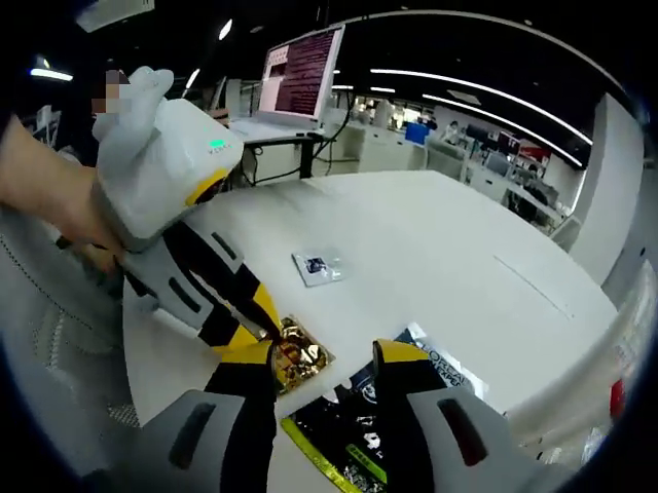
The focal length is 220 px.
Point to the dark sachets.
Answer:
(355, 437)

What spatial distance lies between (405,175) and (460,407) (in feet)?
2.615

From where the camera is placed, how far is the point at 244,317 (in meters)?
0.194

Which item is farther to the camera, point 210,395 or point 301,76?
point 301,76

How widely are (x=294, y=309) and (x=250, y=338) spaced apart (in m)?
0.075

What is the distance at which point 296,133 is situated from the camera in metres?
0.365

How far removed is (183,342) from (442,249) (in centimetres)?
39.5

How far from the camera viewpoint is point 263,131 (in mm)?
358

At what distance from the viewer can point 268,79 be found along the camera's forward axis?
0.487m

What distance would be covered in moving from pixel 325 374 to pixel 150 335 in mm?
174

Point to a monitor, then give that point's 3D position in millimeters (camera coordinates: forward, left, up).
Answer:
[303, 72], at (371, 48, 394)

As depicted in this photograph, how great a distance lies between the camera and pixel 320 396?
141 mm

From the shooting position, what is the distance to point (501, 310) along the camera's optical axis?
0.230m

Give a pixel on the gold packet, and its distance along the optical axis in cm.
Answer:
(303, 361), 16.7 cm

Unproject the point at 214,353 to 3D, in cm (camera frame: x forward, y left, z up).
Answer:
(15.7, 9.7, -9.3)

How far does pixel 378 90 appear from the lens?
4.492 metres

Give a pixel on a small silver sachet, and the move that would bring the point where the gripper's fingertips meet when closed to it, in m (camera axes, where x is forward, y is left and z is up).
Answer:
(316, 266), offset (0.143, 0.023, 0.032)

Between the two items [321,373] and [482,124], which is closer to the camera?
[321,373]

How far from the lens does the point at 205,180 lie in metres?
0.083

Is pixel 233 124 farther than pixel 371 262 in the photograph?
Yes

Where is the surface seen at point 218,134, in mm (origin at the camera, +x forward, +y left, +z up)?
(90, 54, 58)
